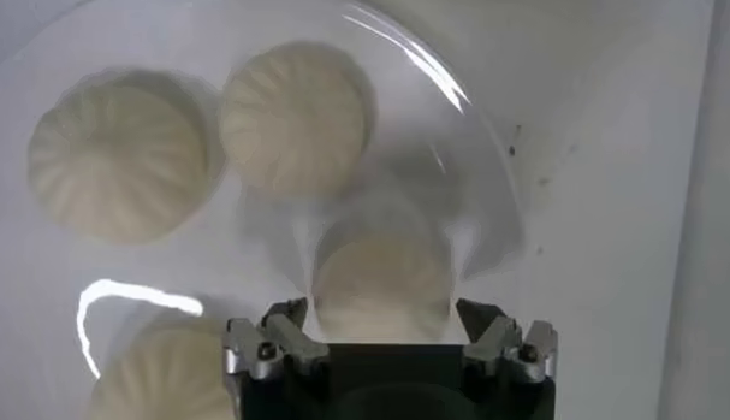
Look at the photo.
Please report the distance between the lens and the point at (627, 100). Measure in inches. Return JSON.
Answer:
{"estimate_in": 11}
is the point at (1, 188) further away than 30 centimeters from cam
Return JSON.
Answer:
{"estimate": false}
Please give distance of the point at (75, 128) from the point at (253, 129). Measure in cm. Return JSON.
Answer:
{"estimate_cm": 8}
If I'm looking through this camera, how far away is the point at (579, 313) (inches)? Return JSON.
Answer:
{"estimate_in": 11}
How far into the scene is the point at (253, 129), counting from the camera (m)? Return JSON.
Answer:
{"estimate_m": 0.22}
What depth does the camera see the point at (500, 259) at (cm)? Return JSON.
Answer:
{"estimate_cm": 25}
